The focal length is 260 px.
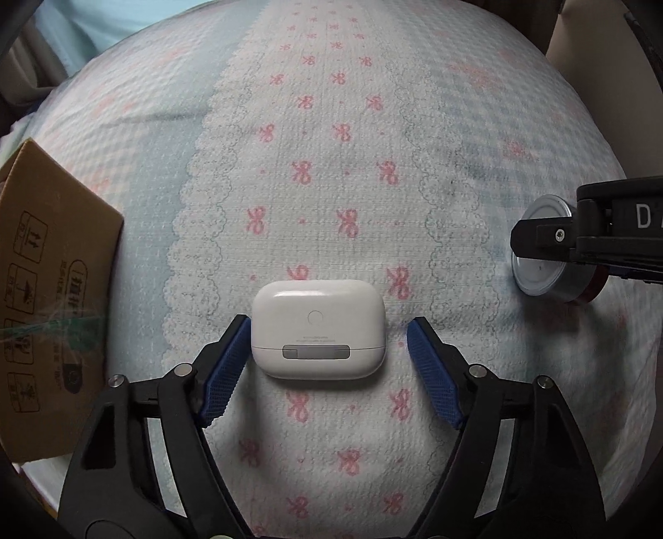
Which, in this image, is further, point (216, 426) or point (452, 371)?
point (216, 426)

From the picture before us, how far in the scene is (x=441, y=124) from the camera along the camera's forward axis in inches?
5.65

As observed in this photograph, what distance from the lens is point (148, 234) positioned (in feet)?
0.422

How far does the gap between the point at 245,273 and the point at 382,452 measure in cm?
10.9

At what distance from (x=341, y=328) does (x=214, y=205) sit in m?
0.097

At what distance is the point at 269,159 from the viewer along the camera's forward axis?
13.7 centimetres

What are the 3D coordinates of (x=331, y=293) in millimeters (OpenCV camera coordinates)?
(0, 16, 102)

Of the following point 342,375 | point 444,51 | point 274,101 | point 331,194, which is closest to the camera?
point 342,375

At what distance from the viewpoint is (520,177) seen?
13.0cm

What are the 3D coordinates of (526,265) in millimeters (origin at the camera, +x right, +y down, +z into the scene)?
(101, 6, 104)

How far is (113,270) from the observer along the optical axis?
0.405 ft

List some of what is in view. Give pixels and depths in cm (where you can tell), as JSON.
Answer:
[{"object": "jar", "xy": [542, 265], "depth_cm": 9.1}, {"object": "bedspread", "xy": [331, 166], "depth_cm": 13.5}, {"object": "brown cardboard box", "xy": [50, 298]}, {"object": "white earbud case", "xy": [319, 327], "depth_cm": 9.7}]

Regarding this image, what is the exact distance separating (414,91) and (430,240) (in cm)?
12.1

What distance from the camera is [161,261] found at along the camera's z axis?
0.405 feet

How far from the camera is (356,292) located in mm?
102

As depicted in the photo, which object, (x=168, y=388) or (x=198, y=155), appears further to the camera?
(x=198, y=155)

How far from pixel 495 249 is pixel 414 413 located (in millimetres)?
94

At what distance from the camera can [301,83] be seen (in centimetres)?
15.9
